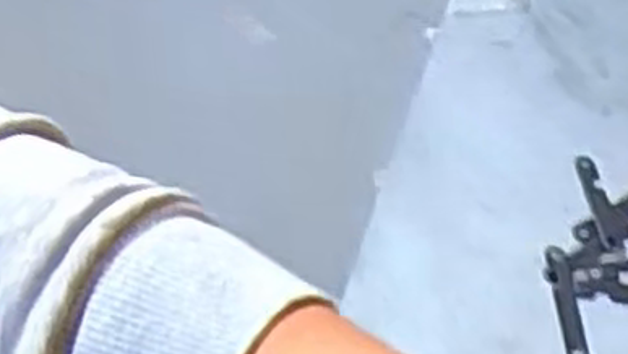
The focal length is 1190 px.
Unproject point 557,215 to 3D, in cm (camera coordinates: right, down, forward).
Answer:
(10.0, 1.6, 48.4)

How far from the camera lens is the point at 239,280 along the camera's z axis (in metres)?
0.34

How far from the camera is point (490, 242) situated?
0.47 metres

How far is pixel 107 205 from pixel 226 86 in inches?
57.42

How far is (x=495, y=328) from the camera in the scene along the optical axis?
17.51 inches

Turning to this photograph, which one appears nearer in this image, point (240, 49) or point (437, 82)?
point (437, 82)

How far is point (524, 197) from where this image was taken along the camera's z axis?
489mm

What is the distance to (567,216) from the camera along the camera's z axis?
0.48m

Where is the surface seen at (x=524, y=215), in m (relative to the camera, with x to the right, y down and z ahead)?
(0.086, 0.016, 0.482)

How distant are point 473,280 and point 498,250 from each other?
0.02m

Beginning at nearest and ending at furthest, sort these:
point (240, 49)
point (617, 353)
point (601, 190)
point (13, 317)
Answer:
point (13, 317)
point (617, 353)
point (601, 190)
point (240, 49)

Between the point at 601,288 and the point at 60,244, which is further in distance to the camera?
the point at 601,288

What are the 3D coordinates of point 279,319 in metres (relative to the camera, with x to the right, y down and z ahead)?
(-0.009, 0.039, 0.329)

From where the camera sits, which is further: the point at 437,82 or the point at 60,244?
the point at 437,82

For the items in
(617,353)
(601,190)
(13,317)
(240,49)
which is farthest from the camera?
(240,49)

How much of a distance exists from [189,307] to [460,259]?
162 mm

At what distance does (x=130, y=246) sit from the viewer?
34.1cm

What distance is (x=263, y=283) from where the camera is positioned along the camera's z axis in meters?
0.34

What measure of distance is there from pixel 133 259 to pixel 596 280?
20.5cm

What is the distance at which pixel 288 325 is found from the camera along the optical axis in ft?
1.08

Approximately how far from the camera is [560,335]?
1.470 ft

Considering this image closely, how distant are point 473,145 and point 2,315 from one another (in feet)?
0.77
